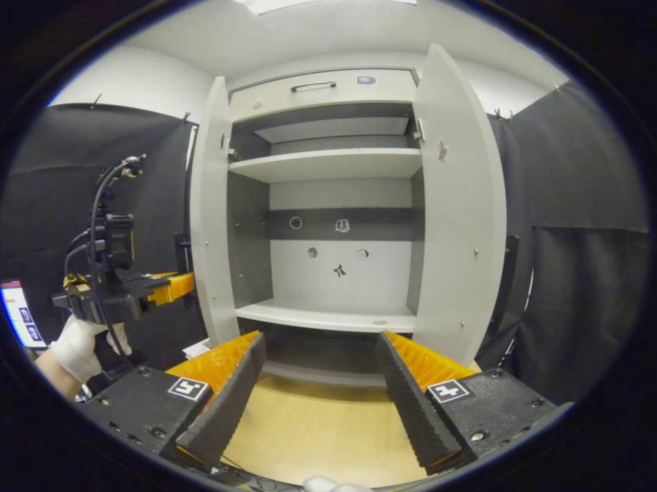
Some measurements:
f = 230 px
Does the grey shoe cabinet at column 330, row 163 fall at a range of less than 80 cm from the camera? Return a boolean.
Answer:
true
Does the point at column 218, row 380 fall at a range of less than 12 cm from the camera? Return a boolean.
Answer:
true
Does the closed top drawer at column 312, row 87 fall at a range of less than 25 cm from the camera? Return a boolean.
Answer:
false
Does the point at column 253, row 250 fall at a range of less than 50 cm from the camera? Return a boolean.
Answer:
false
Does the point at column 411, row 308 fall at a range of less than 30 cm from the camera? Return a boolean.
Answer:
false
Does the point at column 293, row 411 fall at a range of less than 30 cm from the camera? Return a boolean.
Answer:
false
